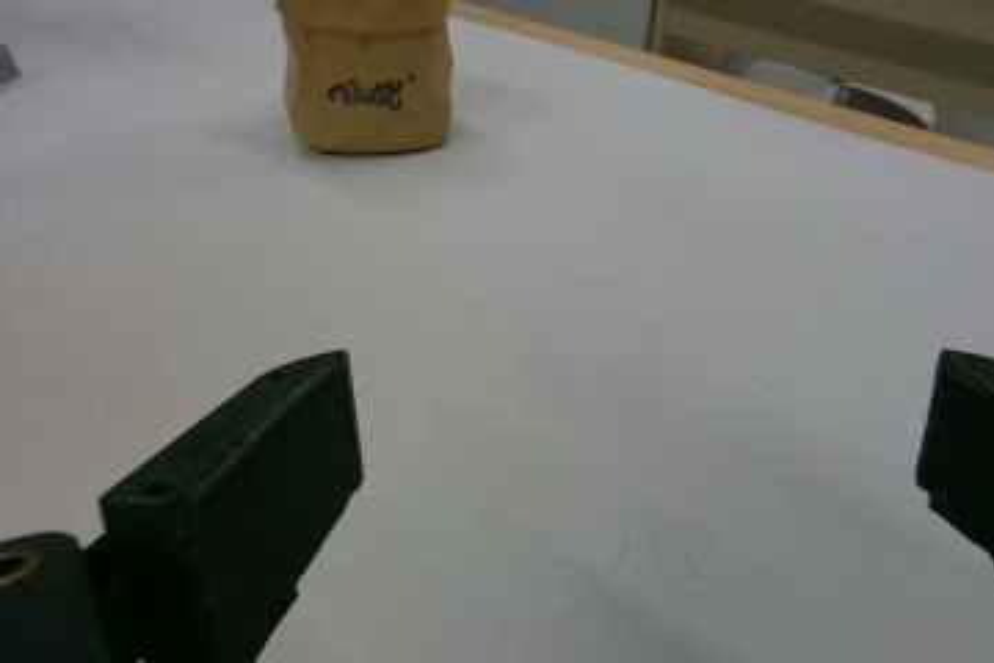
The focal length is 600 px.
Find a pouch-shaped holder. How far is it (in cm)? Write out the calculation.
Location: (368, 75)
Edge pixels: (288, 77), (451, 77)
Size in pixels = 451 - 288 = 163 px
Actual size: about 7.3 cm
Depth = focal length * actual size / size in pixels = 600 * 7.3 / 163 = 26.9 cm
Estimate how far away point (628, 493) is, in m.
0.17
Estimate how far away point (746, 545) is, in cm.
16.1
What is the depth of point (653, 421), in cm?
18.9
